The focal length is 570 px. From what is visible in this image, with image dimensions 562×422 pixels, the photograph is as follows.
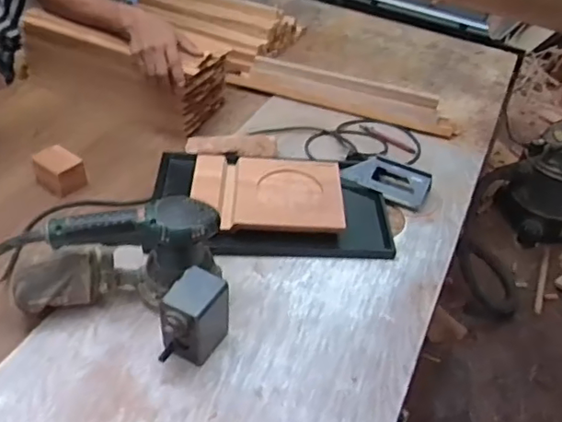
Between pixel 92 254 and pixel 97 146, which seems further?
pixel 97 146

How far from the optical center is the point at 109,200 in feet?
3.210

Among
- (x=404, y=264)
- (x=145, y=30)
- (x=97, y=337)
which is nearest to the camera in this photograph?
(x=97, y=337)

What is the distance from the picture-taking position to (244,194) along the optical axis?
3.174 feet

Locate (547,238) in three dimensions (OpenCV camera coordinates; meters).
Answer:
(1.105, 0.113, 2.283)

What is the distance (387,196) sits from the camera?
102.7cm

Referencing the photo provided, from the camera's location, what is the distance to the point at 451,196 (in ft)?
3.457

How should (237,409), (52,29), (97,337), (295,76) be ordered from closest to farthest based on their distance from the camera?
(237,409), (97,337), (52,29), (295,76)

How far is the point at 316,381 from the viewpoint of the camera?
2.463 feet

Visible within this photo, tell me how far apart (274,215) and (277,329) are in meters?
0.203

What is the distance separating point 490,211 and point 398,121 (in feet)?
4.111

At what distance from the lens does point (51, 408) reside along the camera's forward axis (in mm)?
712

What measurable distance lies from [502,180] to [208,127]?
1505 mm

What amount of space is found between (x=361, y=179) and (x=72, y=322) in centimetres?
54.2

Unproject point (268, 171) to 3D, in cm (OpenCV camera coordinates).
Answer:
(-2.2, -6.9, 100.6)

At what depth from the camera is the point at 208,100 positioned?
118.8 centimetres

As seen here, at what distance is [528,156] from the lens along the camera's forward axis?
7.250ft

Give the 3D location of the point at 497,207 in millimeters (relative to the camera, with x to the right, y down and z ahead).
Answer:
(897, -13, 2302)

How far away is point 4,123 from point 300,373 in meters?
0.799

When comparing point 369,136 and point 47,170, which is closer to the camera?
point 47,170

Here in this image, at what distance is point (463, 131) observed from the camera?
126.0cm

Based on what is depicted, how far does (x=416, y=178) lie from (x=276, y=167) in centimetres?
25.3

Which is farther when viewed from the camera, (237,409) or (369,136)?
(369,136)
